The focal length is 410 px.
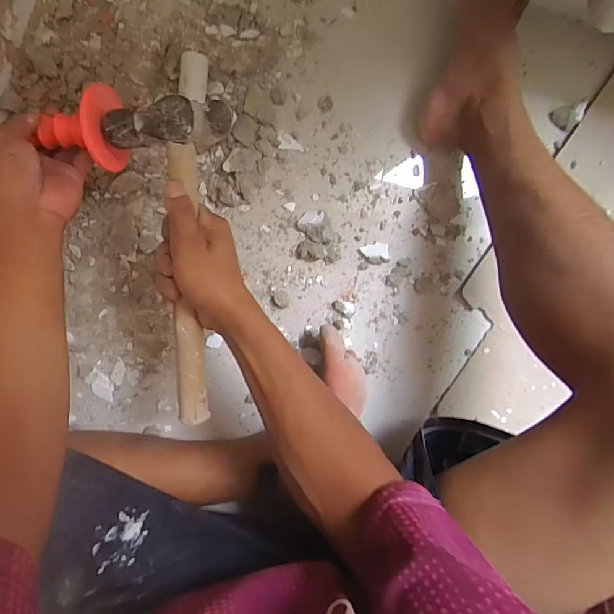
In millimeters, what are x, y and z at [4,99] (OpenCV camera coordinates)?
(-335, -230, 424)

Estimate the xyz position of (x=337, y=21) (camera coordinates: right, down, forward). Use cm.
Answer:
(3.9, -36.4, 51.3)

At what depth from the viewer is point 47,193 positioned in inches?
13.54

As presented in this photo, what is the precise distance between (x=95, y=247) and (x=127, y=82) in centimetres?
20.2

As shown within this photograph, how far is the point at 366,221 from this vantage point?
544 millimetres

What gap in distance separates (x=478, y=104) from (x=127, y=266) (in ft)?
1.499

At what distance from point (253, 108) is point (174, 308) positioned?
284 mm

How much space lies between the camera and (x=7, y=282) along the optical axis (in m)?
0.317

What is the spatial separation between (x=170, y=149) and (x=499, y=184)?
0.357 meters

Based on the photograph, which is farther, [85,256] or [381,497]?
[85,256]

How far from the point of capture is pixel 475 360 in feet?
1.909

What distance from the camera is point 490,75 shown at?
47.2cm

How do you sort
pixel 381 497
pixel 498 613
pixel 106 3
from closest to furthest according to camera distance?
pixel 498 613 < pixel 381 497 < pixel 106 3

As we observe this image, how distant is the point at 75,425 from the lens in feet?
1.655

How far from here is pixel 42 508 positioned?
287mm

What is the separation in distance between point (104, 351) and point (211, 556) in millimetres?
269

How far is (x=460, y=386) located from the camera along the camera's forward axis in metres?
0.581

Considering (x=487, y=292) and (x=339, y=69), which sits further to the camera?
(x=487, y=292)

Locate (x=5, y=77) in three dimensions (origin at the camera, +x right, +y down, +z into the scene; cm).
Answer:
(-33.3, -25.3, 42.1)

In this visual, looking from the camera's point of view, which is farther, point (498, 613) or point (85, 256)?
point (85, 256)

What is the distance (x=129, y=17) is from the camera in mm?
468

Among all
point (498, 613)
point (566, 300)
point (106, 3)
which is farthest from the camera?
point (106, 3)

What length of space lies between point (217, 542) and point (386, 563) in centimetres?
18.6
